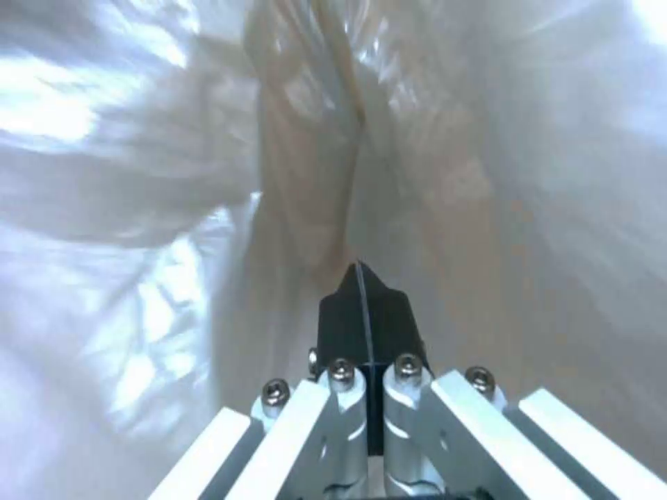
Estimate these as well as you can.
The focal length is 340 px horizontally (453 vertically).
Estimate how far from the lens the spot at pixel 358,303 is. 11.7 cm
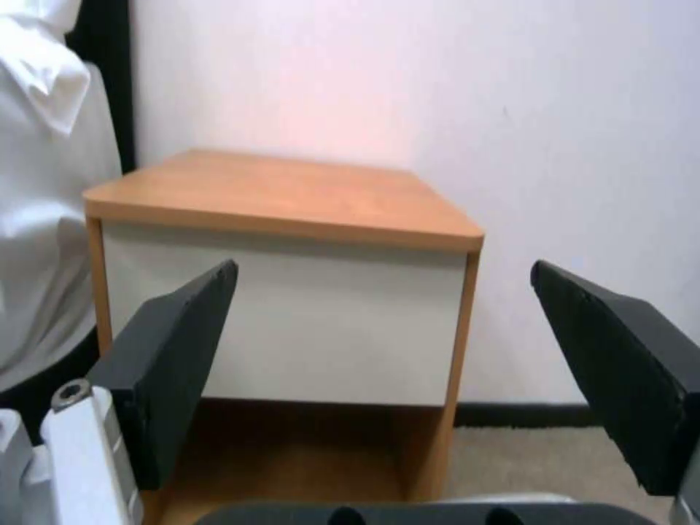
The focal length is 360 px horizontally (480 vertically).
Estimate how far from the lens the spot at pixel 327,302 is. 37.5 cm
